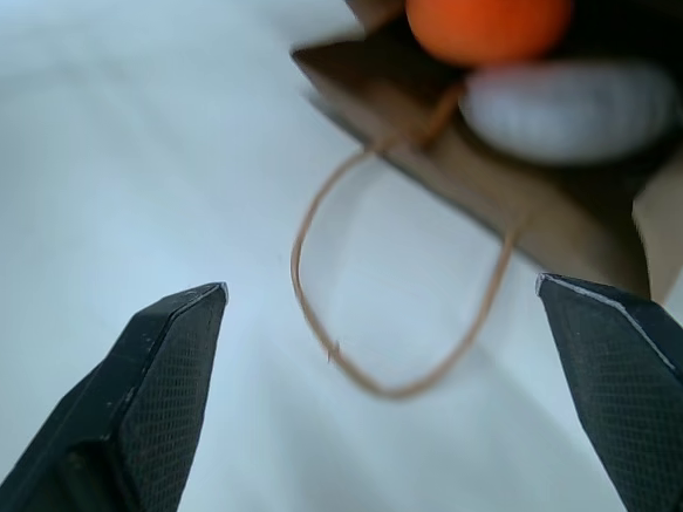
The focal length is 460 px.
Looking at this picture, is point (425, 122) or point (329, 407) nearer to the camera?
point (329, 407)

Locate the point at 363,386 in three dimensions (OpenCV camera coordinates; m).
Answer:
(0.008, 0.046, 0.165)

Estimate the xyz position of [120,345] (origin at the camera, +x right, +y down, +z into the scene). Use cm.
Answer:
(-3.3, 1.3, 6.8)

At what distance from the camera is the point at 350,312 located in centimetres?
18.2

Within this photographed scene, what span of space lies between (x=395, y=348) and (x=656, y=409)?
0.11 metres

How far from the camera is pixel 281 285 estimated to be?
0.612 feet

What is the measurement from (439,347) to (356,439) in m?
0.05

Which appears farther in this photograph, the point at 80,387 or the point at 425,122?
the point at 425,122

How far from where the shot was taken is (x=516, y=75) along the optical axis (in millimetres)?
196

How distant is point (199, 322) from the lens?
0.282 feet

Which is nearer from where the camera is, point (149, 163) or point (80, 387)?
point (80, 387)

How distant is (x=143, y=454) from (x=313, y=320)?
11.6 cm

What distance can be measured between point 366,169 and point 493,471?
5.49 inches

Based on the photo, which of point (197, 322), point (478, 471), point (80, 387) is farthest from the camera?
point (478, 471)

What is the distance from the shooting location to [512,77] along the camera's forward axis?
195 millimetres

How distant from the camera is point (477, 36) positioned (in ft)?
0.66

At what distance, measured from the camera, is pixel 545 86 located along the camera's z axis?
0.19 metres

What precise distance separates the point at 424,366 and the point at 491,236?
72mm

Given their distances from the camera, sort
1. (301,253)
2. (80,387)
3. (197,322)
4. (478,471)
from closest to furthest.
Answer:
(80,387) → (197,322) → (478,471) → (301,253)

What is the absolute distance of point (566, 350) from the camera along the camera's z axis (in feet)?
0.30

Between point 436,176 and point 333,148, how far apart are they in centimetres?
5.3

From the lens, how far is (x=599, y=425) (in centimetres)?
8.0

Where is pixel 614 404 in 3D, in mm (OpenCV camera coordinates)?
(44, 24, 75)
